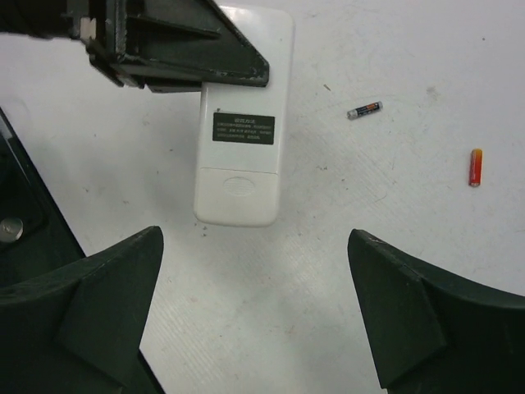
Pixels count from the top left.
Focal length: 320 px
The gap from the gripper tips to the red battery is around 32.5 cm.
